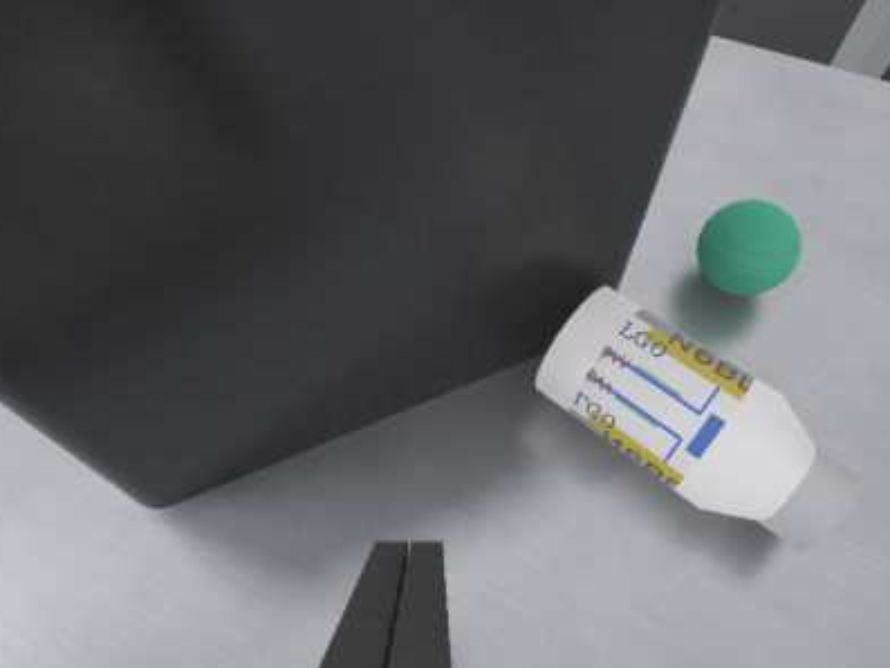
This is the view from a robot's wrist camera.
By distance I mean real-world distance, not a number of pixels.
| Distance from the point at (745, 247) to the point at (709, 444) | 9.3 cm |
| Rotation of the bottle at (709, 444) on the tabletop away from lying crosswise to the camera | 43° |
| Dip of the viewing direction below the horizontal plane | 56° |
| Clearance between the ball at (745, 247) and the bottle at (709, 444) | 4.6 cm |
